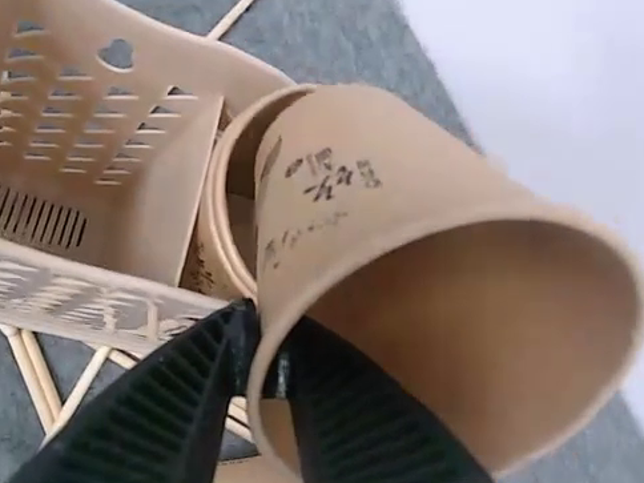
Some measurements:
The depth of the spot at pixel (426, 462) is 90 mm.
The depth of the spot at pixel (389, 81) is 456 mm.
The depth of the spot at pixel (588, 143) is 453 mm.
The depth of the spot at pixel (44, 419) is 290 mm.
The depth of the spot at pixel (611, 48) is 400 mm.
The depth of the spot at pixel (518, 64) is 451 mm.
